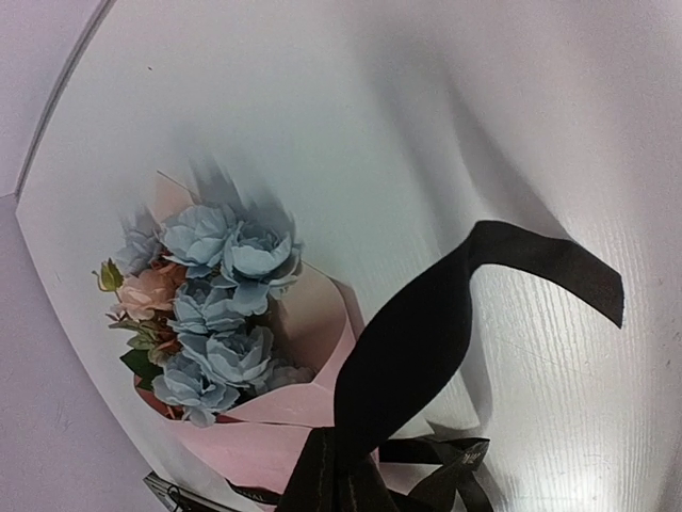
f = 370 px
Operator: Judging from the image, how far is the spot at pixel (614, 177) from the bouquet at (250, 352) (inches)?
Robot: About 9.8 inches
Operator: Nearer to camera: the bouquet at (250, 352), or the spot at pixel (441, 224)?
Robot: The spot at pixel (441, 224)
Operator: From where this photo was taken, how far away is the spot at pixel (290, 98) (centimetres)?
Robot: About 21.5 centimetres
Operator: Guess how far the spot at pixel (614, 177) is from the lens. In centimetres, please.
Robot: About 14.5 centimetres
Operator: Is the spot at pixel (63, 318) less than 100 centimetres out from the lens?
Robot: Yep
